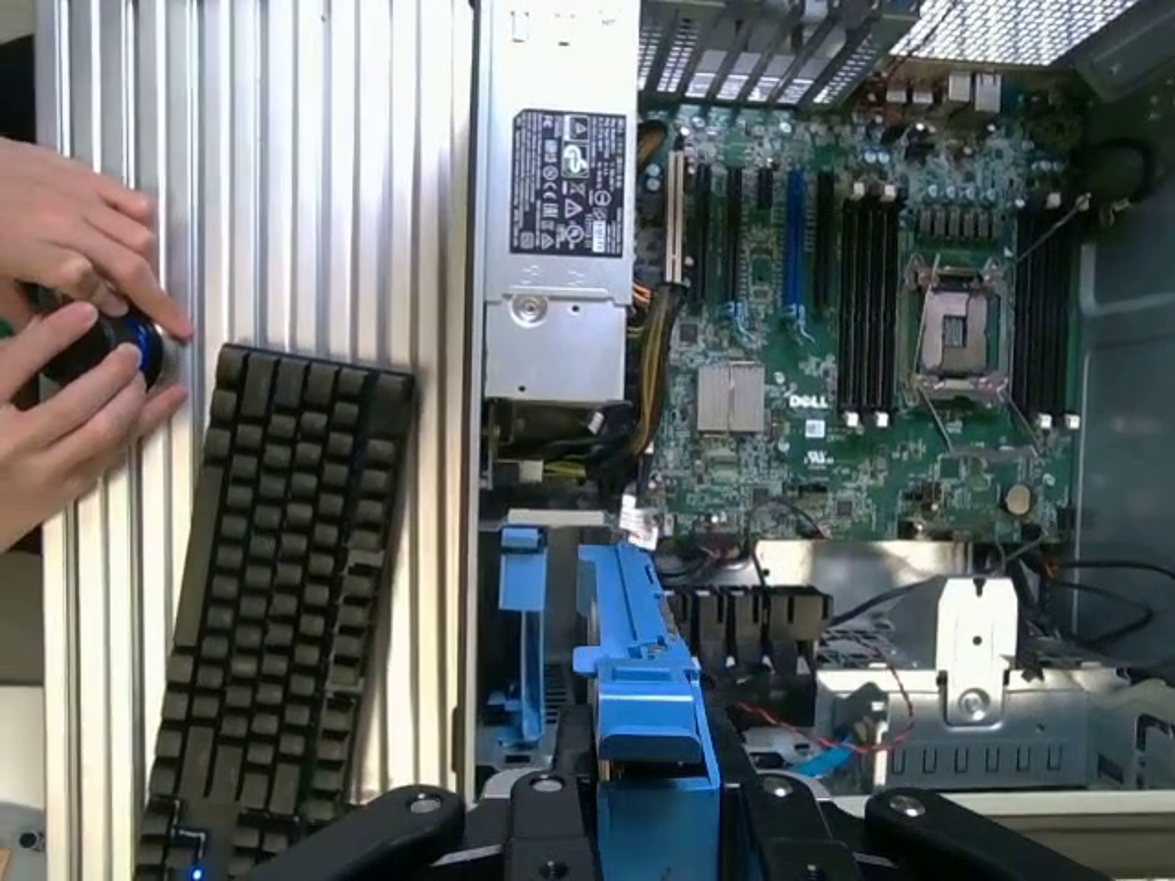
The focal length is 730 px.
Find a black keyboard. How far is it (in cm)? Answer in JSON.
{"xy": [287, 569], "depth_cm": 45.4}
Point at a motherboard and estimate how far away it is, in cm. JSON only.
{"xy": [874, 347], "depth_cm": 48.6}
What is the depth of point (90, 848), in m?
0.48
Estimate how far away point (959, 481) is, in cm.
49.5
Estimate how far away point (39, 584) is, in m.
0.48
